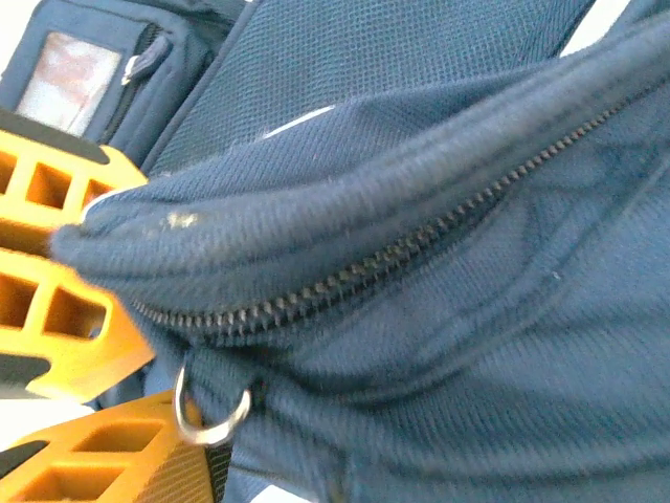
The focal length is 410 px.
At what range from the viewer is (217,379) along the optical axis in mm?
77

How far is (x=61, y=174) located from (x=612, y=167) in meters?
0.141

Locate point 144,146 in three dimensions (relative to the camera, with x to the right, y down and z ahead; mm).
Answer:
(-77, -42, 169)

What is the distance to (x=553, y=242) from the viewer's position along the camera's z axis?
0.354ft

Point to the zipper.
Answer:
(366, 262)

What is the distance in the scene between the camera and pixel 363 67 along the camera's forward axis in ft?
0.439

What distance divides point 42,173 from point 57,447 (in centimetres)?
6.4

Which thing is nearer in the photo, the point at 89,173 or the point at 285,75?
the point at 89,173

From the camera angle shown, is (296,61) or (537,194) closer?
(537,194)

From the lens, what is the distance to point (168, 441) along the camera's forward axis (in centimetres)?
6.5

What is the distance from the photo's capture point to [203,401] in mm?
77

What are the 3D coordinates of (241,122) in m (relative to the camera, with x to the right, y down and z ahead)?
(-0.032, -0.045, 0.145)

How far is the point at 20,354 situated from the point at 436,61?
131 millimetres

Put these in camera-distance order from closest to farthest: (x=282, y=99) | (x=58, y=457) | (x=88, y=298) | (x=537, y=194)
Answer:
(x=58, y=457) < (x=88, y=298) < (x=537, y=194) < (x=282, y=99)

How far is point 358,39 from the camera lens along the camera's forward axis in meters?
0.136

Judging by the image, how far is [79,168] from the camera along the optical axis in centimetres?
9.9

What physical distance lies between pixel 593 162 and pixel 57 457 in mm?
134

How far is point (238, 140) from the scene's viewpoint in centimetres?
14.3
